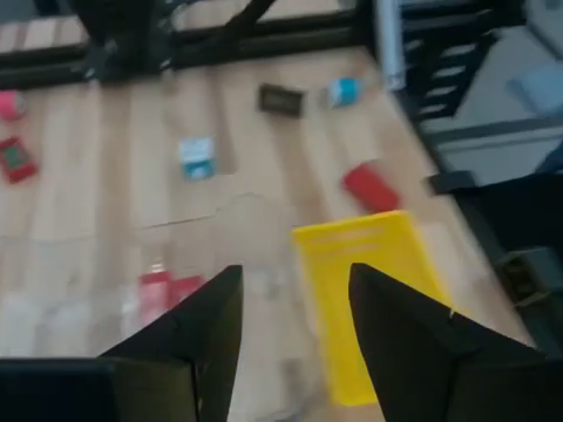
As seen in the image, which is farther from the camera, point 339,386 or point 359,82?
point 359,82

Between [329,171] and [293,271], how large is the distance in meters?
0.14

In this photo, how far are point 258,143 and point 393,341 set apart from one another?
441 mm

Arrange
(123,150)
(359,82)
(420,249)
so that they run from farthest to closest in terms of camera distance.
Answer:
(359,82)
(123,150)
(420,249)

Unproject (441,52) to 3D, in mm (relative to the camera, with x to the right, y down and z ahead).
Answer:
(280, -278, 675)

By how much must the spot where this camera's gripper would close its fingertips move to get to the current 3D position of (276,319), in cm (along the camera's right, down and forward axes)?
(-1.1, 8.5, 25.9)

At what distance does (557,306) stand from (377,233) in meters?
0.17

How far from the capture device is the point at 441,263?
0.41 metres

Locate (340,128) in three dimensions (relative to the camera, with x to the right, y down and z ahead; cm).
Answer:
(8.0, -11.2, 52.2)

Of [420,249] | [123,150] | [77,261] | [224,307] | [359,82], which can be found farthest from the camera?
[359,82]

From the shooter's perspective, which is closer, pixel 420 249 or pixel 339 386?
pixel 339 386

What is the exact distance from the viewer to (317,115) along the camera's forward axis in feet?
1.76

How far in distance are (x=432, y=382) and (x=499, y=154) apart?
1939mm

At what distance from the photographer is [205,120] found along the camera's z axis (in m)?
0.53

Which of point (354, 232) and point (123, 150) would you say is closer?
point (354, 232)

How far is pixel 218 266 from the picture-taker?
1.309 feet

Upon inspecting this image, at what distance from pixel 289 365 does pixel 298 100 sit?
335 mm

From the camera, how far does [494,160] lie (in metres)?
1.71

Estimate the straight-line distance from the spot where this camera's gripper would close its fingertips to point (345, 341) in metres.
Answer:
0.27

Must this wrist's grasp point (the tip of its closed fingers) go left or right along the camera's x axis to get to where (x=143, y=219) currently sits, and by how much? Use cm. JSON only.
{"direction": "left", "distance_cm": 16.4}

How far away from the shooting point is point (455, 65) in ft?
2.31

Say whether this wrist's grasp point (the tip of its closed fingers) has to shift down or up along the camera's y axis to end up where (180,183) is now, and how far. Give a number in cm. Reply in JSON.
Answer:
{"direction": "up", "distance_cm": 5.4}

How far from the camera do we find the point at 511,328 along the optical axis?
14.48 inches

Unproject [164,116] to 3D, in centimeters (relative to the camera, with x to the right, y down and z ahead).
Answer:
(-16.4, -13.2, 52.8)

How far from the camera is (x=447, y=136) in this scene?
5.909ft

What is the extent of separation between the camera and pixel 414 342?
71 mm

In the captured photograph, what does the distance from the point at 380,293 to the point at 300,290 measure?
30.8cm
